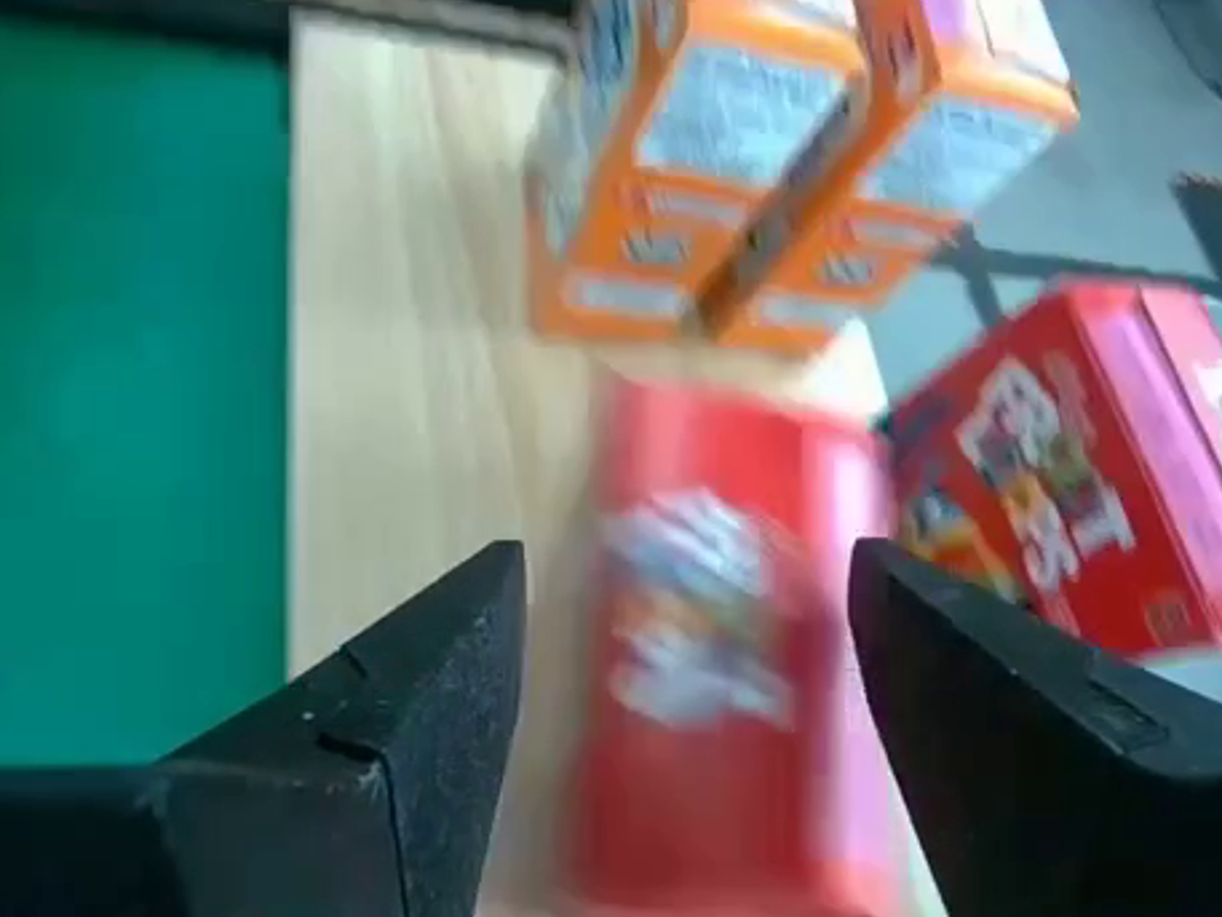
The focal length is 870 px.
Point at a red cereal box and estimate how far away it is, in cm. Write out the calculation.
Pixel: (1092, 482)
Opposite edges: (1004, 325), (1165, 648)
Apparent size = sqrt((1165 - 1004)^2 + (648 - 325)^2) = 361 px
True size ≈ 6.9 cm
Distance = focal length * true size / apparent size = 870 * 6.9 / 361 = 16.6 cm
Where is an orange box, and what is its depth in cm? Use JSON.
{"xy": [704, 84], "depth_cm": 18.0}
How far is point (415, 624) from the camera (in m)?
0.080
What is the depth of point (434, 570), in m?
0.225
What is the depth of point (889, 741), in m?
0.095
